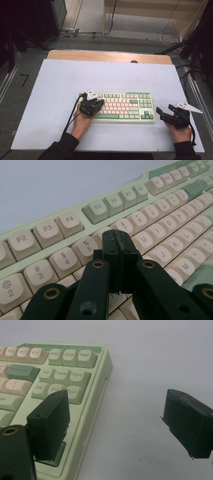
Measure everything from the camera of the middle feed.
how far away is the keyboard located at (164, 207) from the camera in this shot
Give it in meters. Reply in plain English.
Its depth is about 0.151 m.

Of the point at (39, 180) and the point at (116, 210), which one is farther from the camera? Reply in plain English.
The point at (39, 180) is the farther one.

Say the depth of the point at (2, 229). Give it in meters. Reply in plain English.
I'd estimate 0.140 m.

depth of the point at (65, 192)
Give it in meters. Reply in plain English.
It's 0.184 m away.

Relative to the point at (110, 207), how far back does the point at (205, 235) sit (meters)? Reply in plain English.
Close to 0.020 m.

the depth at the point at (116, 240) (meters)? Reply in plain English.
Close to 0.090 m.

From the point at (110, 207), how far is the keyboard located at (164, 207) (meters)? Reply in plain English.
It comes to 0.059 m.

